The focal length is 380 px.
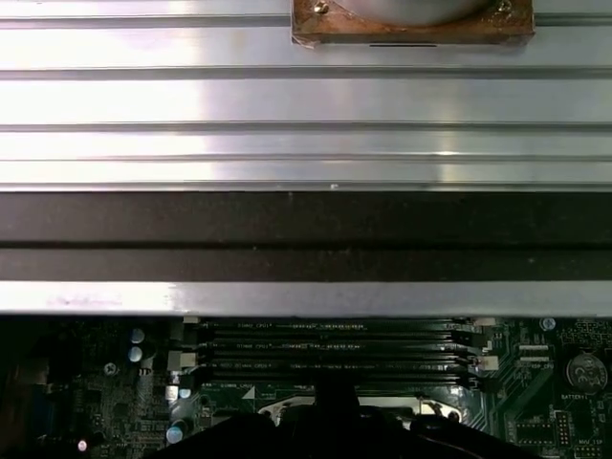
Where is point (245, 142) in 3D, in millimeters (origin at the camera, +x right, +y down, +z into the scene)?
(-38, -59, 243)

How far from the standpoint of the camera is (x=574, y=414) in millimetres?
189

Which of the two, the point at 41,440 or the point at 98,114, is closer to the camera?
the point at 41,440

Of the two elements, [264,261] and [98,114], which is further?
[98,114]

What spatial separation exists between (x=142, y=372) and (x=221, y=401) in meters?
0.044

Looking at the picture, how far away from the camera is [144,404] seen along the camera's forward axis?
19.3 centimetres

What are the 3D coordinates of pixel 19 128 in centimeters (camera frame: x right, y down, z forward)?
(-18.9, -7.0, 24.7)

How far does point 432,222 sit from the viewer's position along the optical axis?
0.055 m

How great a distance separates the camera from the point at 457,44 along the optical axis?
0.820ft

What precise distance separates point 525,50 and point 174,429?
12.20 inches

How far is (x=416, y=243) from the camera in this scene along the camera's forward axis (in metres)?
0.055

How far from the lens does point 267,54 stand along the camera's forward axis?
0.252m

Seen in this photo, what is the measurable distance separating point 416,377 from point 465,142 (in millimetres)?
147

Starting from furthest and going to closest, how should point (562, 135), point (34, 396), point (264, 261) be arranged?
1. point (562, 135)
2. point (34, 396)
3. point (264, 261)

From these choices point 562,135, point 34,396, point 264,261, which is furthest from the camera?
point 562,135

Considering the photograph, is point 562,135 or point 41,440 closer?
point 41,440

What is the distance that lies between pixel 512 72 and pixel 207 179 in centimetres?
21.1

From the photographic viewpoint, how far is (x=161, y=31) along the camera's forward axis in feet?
0.843

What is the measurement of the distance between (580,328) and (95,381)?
0.840ft

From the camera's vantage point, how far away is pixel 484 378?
0.612 feet

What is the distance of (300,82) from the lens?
0.248m

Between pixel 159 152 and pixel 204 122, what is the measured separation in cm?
3.5

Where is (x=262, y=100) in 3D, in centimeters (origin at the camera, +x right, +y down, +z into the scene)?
(-2.8, -8.7, 24.7)
